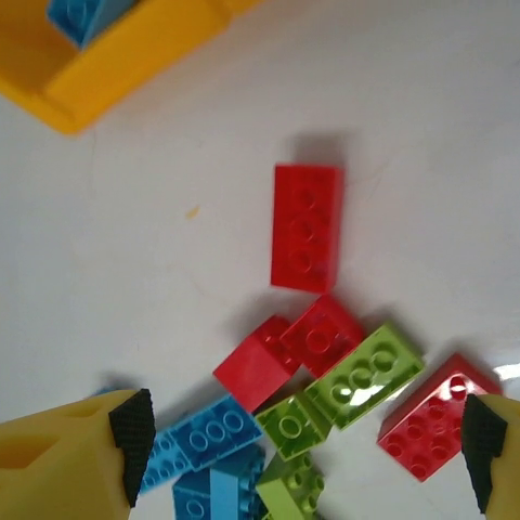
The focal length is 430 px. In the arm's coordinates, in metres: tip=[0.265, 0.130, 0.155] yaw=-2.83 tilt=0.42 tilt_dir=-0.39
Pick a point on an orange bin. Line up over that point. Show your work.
Orange bin: pixel (131, 54)
Going straight down, the gripper lands at: (393, 272)
Error right in the image ~ -0.127 m
Error up in the image ~ 0.109 m
Image right, in the arm's axes = (cos(yaw), sin(yaw)) = (cos(-2.83), sin(-2.83)) = (-0.952, -0.307)
Image up, in the arm's axes = (-sin(yaw), cos(yaw)) = (0.307, -0.952)
Move = error right * image right + error up * image up = -0.127 * (-0.952, -0.307) + 0.109 * (0.307, -0.952) = (0.154, -0.065) m
New position = tip + move = (0.265, 0.130) + (0.154, -0.065) = (0.419, 0.065) m
Length of the move = sqrt(0.154**2 + (-0.065)**2) = 0.167 m
Lined up already (within 0.02 m)? 0.167 >= 0.02, so no
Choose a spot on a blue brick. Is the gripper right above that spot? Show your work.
Blue brick: pixel (82, 17)
Going straight down, the gripper lands at: (393, 272)
Error right in the image ~ -0.168 m
Error up in the image ~ 0.134 m
Image right, in the arm's axes = (cos(yaw), sin(yaw)) = (cos(-2.83), sin(-2.83)) = (-0.952, -0.307)
Image up, in the arm's axes = (-sin(yaw), cos(yaw)) = (0.307, -0.952)
Move = error right * image right + error up * image up = -0.168 * (-0.952, -0.307) + 0.134 * (0.307, -0.952) = (0.201, -0.076) m
New position = tip + move = (0.265, 0.130) + (0.201, -0.076) = (0.466, 0.054) m
Length of the move = sqrt(0.201**2 + (-0.076)**2) = 0.215 m
Lined up (within 0.02 m)? 0.215 >= 0.02, so no
